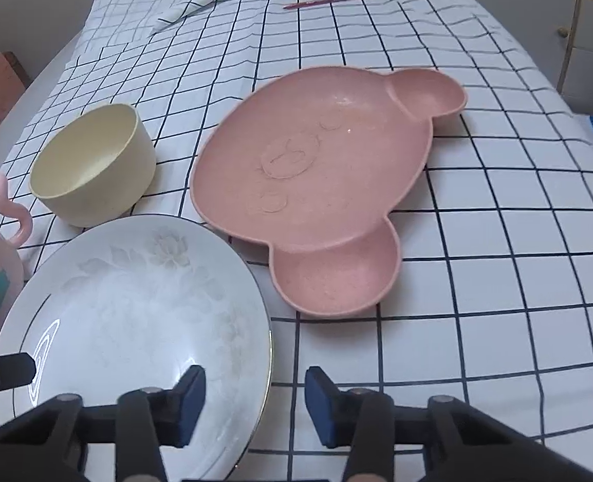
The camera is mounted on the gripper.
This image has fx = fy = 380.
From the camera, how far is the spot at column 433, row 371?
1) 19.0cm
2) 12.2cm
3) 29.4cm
1
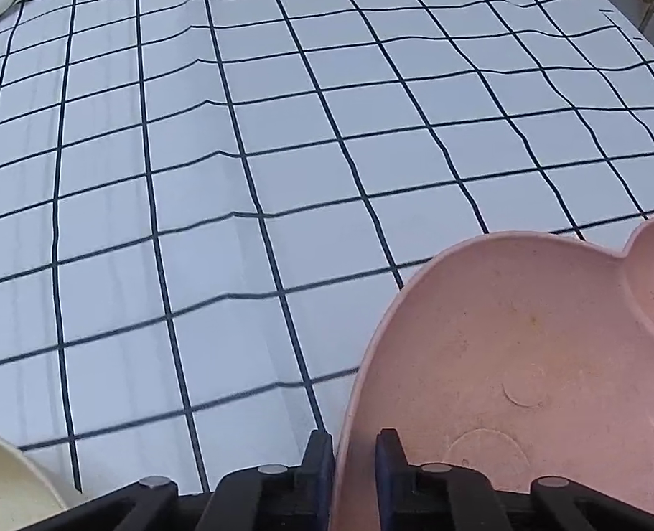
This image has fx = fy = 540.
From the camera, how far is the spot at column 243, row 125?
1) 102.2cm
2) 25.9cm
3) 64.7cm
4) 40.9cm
2
